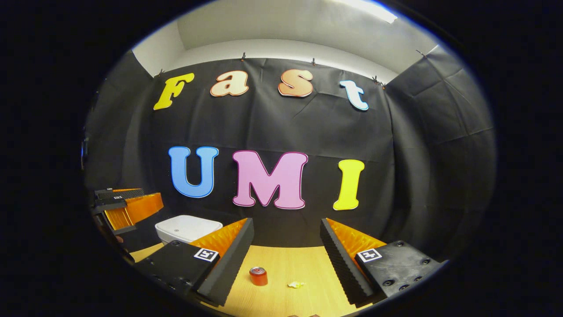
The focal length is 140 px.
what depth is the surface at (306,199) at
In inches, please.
About 25.6 inches.
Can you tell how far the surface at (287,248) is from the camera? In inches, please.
About 26.9 inches.
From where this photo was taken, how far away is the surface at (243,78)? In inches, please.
About 26.5 inches.
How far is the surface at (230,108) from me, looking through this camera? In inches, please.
About 25.6 inches.
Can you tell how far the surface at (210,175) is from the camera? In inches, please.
About 24.4 inches.
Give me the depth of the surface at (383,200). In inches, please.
About 26.8 inches.
